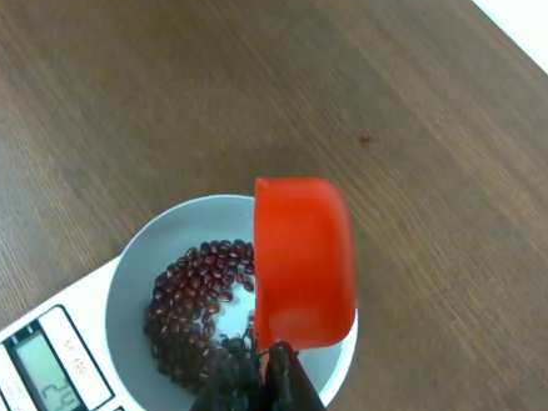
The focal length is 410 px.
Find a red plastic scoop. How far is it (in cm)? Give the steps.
Location: (307, 301)
Edge pixels: (304, 179), (306, 347)
Apparent span = sqrt((306 - 304)^2 + (347 - 179)^2) = 168 px
Actual span: about 4.9 cm
Distance from the camera = focal length * actual span / apparent span = 410 * 4.9 / 168 = 12.0 cm
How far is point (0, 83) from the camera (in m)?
0.331
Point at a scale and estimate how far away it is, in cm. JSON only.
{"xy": [56, 392], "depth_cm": 23.8}
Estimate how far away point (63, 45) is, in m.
0.350
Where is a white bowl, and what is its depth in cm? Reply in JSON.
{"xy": [209, 219], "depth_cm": 23.3}
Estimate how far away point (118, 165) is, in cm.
31.4
